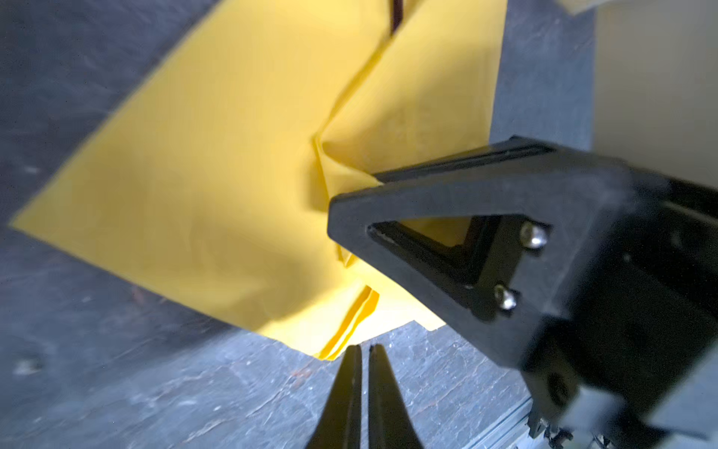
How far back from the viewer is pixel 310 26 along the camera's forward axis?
0.265 ft

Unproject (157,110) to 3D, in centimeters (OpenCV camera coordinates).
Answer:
(-5.9, -2.8, 7.1)

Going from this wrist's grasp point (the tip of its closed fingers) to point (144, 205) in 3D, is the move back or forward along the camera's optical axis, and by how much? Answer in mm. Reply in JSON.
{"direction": "back", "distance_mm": 19}

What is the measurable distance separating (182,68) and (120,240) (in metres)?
0.051

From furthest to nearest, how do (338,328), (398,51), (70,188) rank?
(338,328), (398,51), (70,188)

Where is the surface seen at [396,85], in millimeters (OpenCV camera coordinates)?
(12, -47, 95)

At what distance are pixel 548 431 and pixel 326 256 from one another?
46.5 cm

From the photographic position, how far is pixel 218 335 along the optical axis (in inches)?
3.86

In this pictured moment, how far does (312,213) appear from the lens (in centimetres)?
10.0

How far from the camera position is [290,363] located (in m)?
0.118

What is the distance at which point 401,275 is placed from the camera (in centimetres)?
8.9

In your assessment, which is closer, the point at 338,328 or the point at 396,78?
the point at 396,78

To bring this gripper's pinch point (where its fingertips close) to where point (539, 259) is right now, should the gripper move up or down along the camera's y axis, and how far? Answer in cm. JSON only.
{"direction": "up", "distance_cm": 4.0}

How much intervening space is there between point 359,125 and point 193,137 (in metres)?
0.055

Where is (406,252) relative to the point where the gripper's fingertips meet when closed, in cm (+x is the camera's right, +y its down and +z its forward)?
(1.6, -3.9, -0.2)

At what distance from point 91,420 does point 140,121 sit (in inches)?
3.77

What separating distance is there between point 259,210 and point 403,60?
0.242ft

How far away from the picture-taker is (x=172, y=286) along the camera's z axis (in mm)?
84

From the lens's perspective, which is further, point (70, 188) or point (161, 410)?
point (161, 410)

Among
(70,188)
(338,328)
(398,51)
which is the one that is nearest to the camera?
(70,188)

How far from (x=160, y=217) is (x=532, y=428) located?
17.22 inches

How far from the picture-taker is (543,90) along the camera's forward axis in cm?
15.3

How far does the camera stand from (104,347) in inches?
3.20

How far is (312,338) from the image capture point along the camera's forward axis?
11.8 centimetres

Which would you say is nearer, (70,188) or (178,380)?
(70,188)

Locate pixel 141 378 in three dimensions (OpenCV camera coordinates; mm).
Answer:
(-79, 54, 89)

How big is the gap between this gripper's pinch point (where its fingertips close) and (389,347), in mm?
62
